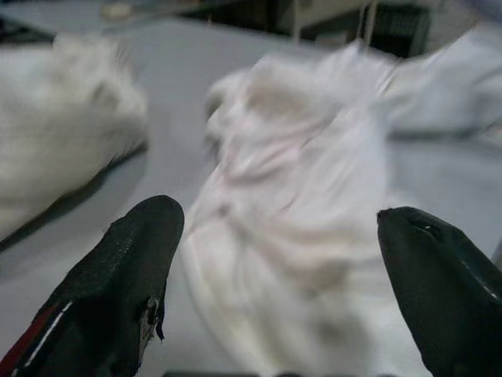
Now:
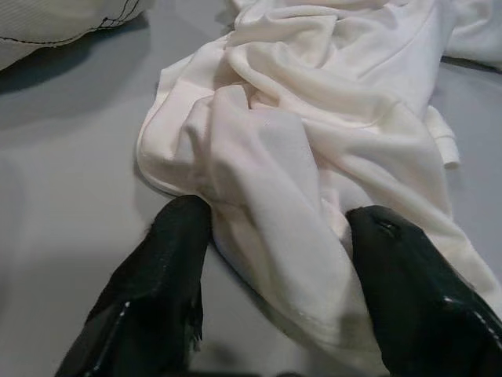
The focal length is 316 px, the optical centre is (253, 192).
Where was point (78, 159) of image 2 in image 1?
hidden
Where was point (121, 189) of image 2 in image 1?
hidden
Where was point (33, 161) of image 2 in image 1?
[55, 273]
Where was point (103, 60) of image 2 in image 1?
[112, 185]
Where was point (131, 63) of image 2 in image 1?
[131, 185]
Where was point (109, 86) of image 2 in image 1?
[113, 207]
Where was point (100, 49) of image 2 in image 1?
[112, 177]
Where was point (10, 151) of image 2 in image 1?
[43, 267]
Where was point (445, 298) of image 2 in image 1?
on the gripper
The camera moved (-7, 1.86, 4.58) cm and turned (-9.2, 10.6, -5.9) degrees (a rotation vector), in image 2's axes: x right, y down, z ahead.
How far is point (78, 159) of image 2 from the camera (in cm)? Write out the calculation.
In image 1: hidden, so can't triangulate
Depth ≈ 13.0 cm
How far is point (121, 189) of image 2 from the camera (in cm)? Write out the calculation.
In image 1: hidden, so can't triangulate
Depth ≈ 12.2 cm
